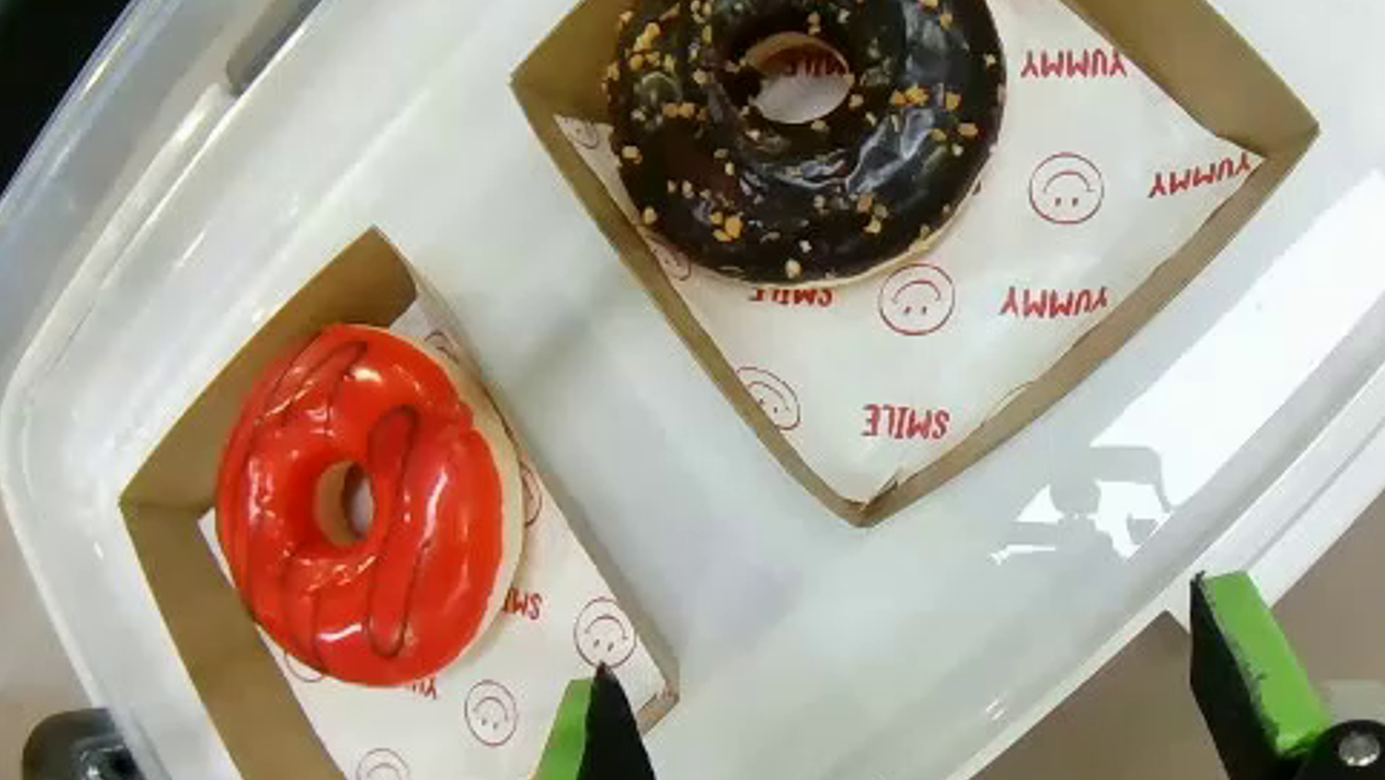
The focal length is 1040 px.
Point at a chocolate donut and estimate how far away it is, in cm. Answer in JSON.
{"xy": [833, 196], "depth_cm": 21.9}
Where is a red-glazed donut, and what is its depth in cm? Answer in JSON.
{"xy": [385, 606], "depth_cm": 23.2}
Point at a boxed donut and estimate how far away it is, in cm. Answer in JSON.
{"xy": [365, 775], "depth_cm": 25.3}
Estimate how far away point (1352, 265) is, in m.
0.215
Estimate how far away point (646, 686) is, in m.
0.234
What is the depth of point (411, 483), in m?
0.233
